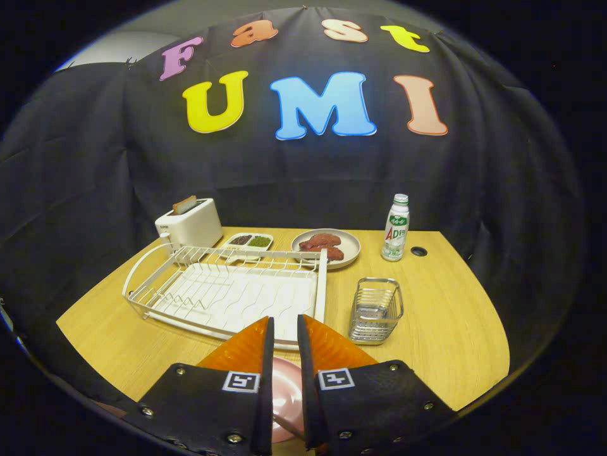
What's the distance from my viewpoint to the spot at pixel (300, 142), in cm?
67.2cm.
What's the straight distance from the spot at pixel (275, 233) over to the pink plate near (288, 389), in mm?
603mm.
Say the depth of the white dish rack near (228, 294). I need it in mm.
433mm.
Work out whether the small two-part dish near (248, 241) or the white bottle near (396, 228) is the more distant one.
The small two-part dish.
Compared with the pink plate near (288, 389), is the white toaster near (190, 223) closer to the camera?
No.
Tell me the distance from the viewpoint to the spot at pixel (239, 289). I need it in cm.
45.0cm.
